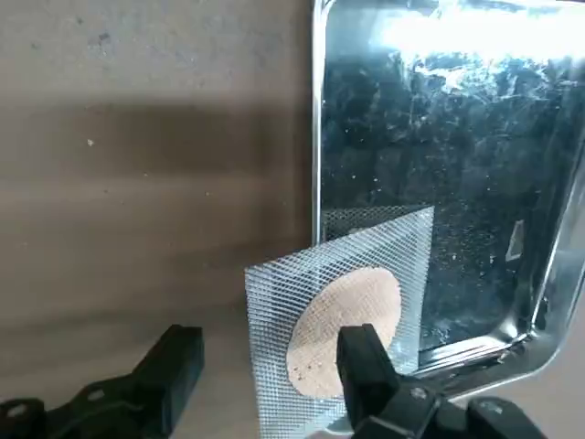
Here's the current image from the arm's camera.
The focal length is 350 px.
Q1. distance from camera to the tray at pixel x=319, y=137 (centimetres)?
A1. 16.8 cm

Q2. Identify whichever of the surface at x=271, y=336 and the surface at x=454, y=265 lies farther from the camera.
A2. The surface at x=454, y=265

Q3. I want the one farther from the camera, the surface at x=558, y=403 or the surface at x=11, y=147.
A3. The surface at x=558, y=403

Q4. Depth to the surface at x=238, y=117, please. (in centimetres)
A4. 16.0 cm

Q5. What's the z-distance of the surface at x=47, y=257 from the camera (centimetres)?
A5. 15.5 cm

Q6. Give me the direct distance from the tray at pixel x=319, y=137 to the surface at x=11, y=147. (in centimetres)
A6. 12.7 cm

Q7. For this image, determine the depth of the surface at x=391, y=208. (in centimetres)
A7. 20.2 cm

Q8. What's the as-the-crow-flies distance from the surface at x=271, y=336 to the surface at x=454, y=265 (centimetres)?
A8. 13.6 cm

